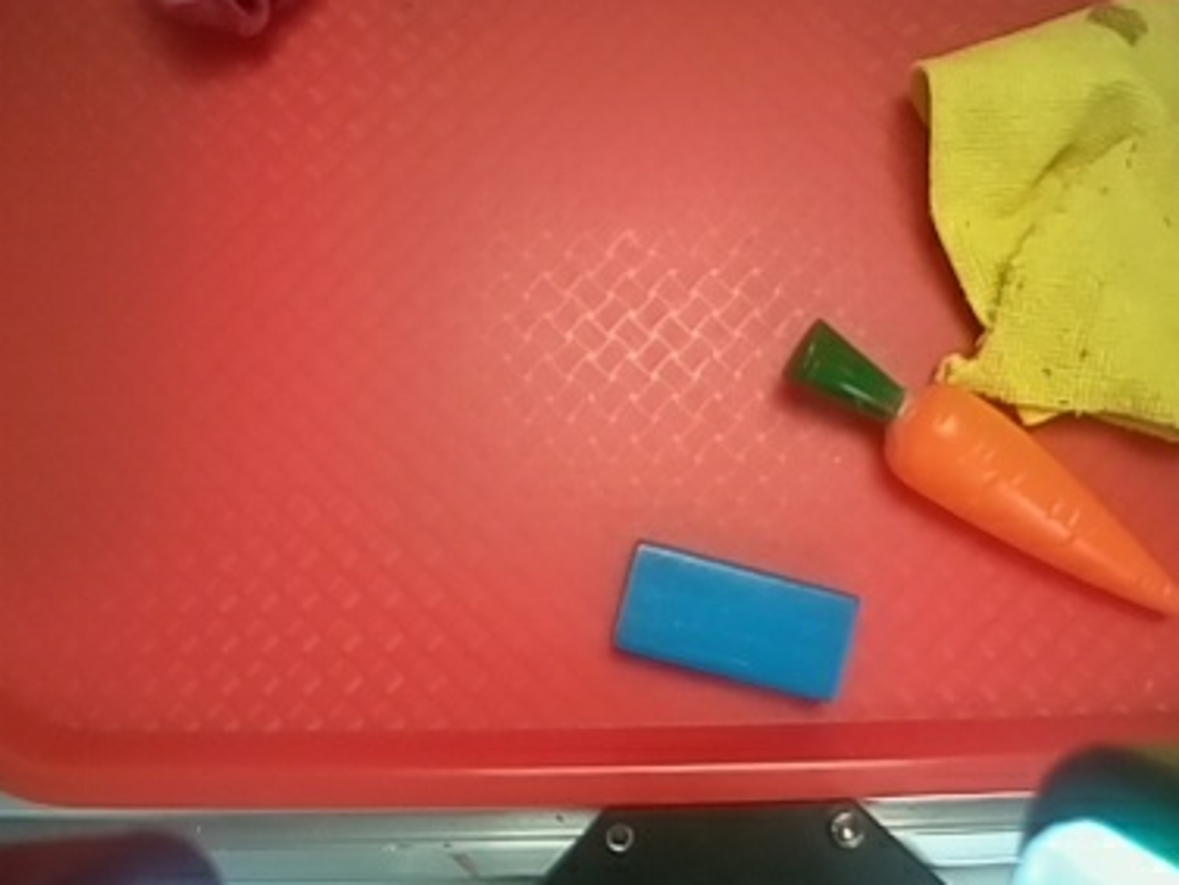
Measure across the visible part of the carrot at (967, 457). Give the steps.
Physical size ≈ 12.3 cm
Edge pixels: (794, 351), (1177, 587)
Size in the image = √((1177 − 794)² + (587 − 351)²) = 450 px
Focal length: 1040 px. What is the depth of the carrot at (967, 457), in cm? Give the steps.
Depth = focal length × physical size / size in the image = 1040 × 12.3 / 450 = 28.4 cm
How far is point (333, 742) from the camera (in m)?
0.28
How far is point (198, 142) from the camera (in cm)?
28.6
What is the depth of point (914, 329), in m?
0.29
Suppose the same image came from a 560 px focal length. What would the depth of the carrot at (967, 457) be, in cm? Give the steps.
Depth = focal length × physical size / size in the image = 560 × 12.3 / 450 = 15.3 cm
